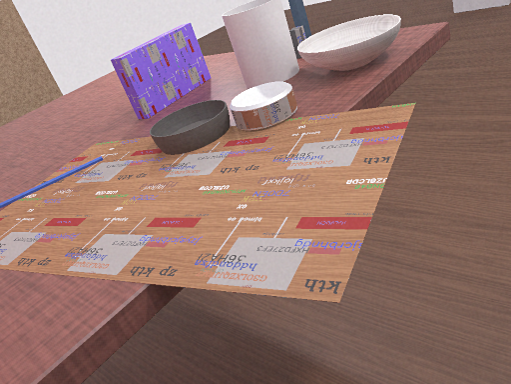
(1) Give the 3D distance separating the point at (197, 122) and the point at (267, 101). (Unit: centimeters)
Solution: 15.5
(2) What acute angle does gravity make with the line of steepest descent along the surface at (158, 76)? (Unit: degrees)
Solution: 0
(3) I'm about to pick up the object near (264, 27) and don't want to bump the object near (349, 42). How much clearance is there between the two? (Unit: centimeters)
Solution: 2.1
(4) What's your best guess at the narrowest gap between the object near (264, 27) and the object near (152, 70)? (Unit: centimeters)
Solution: 10.5
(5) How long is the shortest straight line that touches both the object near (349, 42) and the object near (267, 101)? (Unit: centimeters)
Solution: 6.9
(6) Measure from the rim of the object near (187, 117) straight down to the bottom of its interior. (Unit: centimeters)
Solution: 2.5
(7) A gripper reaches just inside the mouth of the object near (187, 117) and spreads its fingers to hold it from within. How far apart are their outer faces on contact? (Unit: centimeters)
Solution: 10.8
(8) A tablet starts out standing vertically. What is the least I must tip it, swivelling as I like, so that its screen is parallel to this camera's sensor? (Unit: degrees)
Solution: 28
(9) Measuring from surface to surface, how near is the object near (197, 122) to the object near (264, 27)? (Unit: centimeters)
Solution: 10.9
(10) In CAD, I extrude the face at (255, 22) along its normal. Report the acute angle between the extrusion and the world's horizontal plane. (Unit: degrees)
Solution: 0
